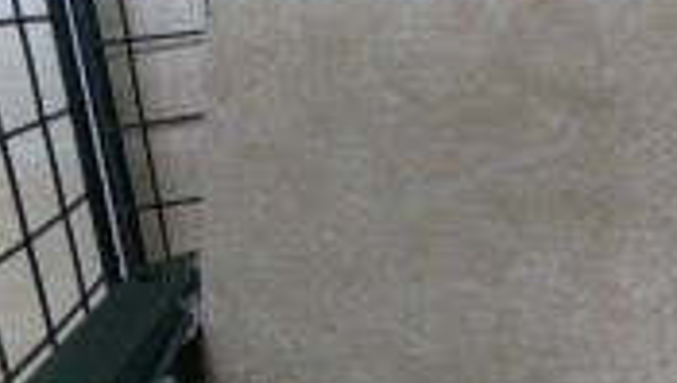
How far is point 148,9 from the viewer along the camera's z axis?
0.14 metres

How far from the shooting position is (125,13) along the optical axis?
0.451 feet

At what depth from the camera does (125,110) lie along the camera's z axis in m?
0.14

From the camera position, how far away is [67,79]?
137 millimetres

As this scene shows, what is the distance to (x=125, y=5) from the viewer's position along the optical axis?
137 mm

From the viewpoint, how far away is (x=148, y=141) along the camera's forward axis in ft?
0.46

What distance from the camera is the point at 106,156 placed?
139 millimetres

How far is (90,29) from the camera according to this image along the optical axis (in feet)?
0.44

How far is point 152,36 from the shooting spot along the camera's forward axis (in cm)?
13.7
